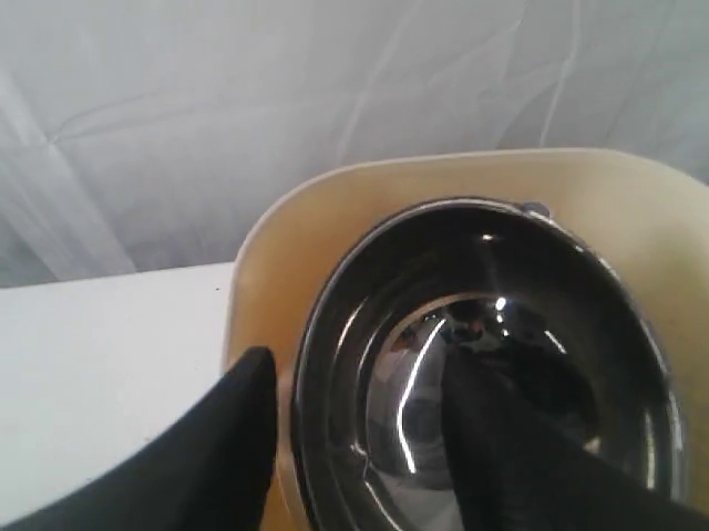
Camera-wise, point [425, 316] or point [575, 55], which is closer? point [425, 316]
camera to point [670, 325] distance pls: 21.1 centimeters
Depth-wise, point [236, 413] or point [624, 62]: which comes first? point [236, 413]
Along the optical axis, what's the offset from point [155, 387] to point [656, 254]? -9.2 centimeters
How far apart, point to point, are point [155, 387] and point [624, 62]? 34.1 centimeters
